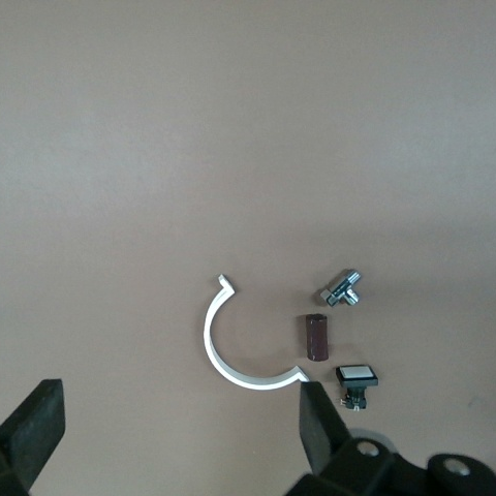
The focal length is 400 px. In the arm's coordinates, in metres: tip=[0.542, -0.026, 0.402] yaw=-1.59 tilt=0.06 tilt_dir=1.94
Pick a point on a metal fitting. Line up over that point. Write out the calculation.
Metal fitting: at (340, 291)
Going straight down, the gripper lands at: (215, 264)
Error right in the image ≈ 0.172 m
Error up in the image ≈ -0.039 m
Image right, in the arm's axes = (cos(yaw), sin(yaw)) = (cos(-1.59), sin(-1.59)) = (-0.019, -1.000)
Image up, in the arm's axes = (-sin(yaw), cos(yaw)) = (1.000, -0.019)
Move = error right × image right + error up × image up = 0.172 × (-0.019, -1.000) + (-0.039) × (1.000, -0.019) = (-0.042, -0.171) m
Goal = tip + move = (0.542, -0.026) + (-0.042, -0.171) = (0.500, -0.197) m
Distance to move = √((-0.042)² + (-0.171)²) = 0.176 m
Lined up to begin with (within 0.02 m)? 0.176 ≥ 0.02, so no
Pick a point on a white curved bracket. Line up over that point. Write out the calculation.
White curved bracket: at (252, 382)
Going straight down, the gripper lands at: (215, 264)
Error right in the image ≈ 0.050 m
Error up in the image ≈ -0.173 m
Image right, in the arm's axes = (cos(yaw), sin(yaw)) = (cos(-1.59), sin(-1.59)) = (-0.019, -1.000)
Image up, in the arm's axes = (-sin(yaw), cos(yaw)) = (1.000, -0.019)
Move = error right × image right + error up × image up = 0.050 × (-0.019, -1.000) + (-0.173) × (1.000, -0.019) = (-0.174, -0.047) m
Goal = tip + move = (0.542, -0.026) + (-0.174, -0.047) = (0.368, -0.073) m
Distance to move = √((-0.174)² + (-0.047)²) = 0.180 m
Lined up to begin with (within 0.02 m)? 0.180 ≥ 0.02, so no
